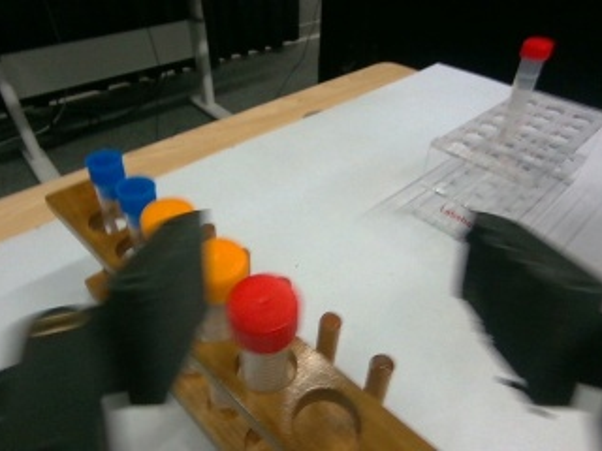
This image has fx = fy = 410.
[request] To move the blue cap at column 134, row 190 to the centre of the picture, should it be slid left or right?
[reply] right
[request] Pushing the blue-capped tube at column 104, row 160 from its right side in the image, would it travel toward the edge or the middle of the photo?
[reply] the edge
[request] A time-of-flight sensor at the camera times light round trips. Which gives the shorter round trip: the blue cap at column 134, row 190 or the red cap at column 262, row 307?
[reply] the red cap
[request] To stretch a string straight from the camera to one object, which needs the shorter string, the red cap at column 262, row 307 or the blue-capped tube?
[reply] the red cap
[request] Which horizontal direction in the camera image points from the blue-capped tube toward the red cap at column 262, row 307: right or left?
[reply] right
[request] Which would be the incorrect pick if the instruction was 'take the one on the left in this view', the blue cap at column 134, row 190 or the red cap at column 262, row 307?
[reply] the red cap
